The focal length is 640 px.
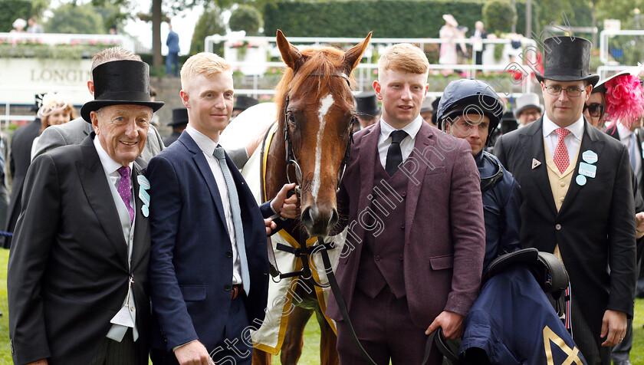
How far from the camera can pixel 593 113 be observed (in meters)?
4.33

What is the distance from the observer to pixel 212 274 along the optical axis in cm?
255

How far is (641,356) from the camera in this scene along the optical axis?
5.50 m

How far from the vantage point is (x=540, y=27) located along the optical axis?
30.3m

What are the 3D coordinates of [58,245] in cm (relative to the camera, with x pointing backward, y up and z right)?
(-241, -24, -99)

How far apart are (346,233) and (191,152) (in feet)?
2.97

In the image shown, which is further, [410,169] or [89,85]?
[89,85]

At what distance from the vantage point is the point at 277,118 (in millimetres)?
3621

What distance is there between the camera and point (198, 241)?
2.56m

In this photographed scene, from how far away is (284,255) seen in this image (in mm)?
3506

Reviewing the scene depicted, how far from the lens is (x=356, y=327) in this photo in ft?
9.43

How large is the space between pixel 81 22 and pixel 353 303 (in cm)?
6073

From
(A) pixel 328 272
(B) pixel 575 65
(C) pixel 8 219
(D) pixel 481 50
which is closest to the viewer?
(A) pixel 328 272

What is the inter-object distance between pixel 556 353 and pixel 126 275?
1.74 meters

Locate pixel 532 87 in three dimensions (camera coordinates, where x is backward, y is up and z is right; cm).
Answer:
(-1625, 240, 533)

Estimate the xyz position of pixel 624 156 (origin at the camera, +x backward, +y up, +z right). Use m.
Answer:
(-3.49, 0.14, 1.64)

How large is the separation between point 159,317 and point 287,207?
0.85 metres

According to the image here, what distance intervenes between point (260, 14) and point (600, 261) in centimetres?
1995

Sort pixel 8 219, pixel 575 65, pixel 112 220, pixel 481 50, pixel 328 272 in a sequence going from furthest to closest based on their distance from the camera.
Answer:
pixel 481 50
pixel 8 219
pixel 575 65
pixel 328 272
pixel 112 220

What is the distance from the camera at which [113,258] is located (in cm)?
242

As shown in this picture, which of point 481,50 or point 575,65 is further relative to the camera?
point 481,50

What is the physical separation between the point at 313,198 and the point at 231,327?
2.07 feet

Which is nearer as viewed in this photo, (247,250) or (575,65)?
(247,250)
